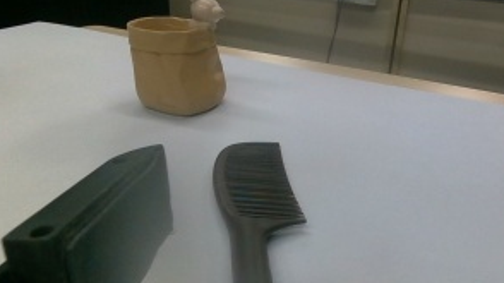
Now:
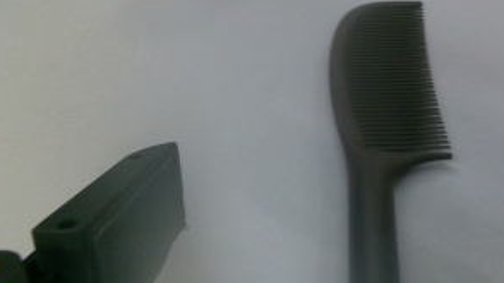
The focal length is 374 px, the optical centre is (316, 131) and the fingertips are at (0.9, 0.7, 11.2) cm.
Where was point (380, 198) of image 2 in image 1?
[259, 247]
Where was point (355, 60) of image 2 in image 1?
[233, 172]
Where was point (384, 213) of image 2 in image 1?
[263, 257]
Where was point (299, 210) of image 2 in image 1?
[188, 267]
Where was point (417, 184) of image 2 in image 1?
[281, 242]
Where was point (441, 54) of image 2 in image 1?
[294, 170]
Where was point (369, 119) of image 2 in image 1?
[245, 202]
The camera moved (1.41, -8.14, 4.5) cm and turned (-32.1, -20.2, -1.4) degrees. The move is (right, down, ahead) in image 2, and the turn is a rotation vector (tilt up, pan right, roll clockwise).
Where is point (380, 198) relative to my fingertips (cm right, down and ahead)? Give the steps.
Same point in image 1: (259, 247)
Lens distortion: small
Without the rotation = (259, 247) rotated by (32.1, 20.2, 1.4) degrees = (396, 30)
Shift in y = 30 - 198 = -168 px
Pixels from centre = 30 - 131 = -101 px
Depth = (focal length · move down - pixels from centre · move ahead) / shift = (374 · (-8.14) - (-101) · 4.5) / (-168) = (-3044.36 - (-454.5)) / (-168) = -2589.86 / (-168) = 15.4 cm
Right of the camera = (x - centre x) · depth / focal length = (380 - 316) · 15.4 / 374 = 2.6 cm
Down from the camera = (y - centre y) · depth / focal length = (198 - 131) · 15.4 / 374 = 2.8 cm
From the fingertips = (right, down, depth) - fingertips = (2.6, 2.8, 15.4) - (0.9, 0.7, 11.2) = (1.7, 2.1, 4.2) cm
Between the fingers? no
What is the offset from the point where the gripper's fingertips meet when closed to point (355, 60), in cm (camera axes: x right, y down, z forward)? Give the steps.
Same point in image 1: (233, 172)
Lens distortion: small
Without the rotation = (233, 172) rotated by (32.1, 20.2, 1.4) degrees = (370, -52)
Shift in y = -52 - 60 = -112 px
Pixels from centre = -52 - 131 = -183 px
Depth = (focal length · move down - pixels from centre · move ahead) / shift = (374 · (-8.14) - (-183) · 4.5) / (-112) = (-3044.36 - (-823.5)) / (-112) = -2220.86 / (-112) = 19.8 cm
Right of the camera = (x - centre x) · depth / focal length = (355 - 316) · 19.8 / 374 = 2.1 cm
Down from the camera = (y - centre y) · depth / focal length = (60 - 131) · 19.8 / 374 = -3.8 cm
From the fingertips = (right, down, depth) - fingertips = (2.1, -3.8, 19.8) - (0.9, 0.7, 11.2) = (1.2, -4.5, 8.6) cm
Between the fingers? no
